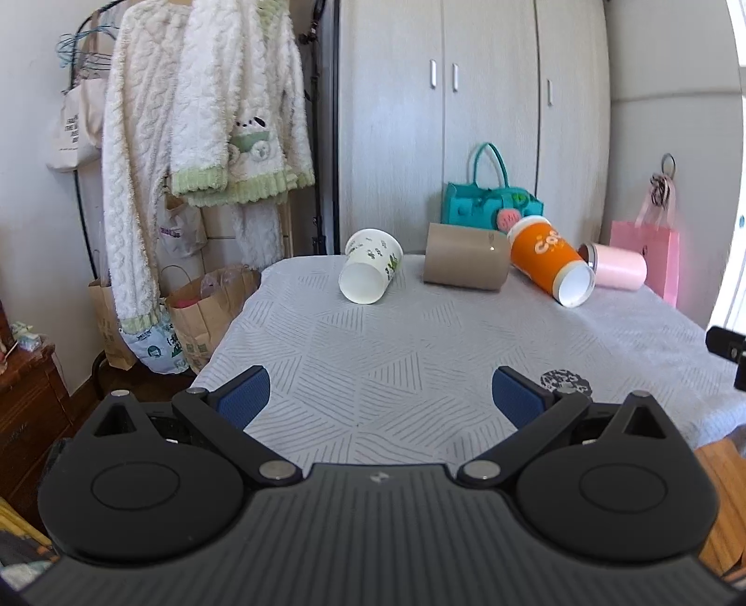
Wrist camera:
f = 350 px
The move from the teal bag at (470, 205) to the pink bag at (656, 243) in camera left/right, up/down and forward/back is 60.4 cm to the right, 9.3 cm down and 12.3 cm back.
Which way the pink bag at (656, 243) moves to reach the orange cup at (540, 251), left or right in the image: left.
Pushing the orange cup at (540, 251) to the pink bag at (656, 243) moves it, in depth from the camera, farther
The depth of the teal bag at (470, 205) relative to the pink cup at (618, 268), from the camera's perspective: farther.
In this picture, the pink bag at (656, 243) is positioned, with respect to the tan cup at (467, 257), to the right.
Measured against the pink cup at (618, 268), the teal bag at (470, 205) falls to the left in the image.
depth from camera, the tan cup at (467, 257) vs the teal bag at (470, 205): closer
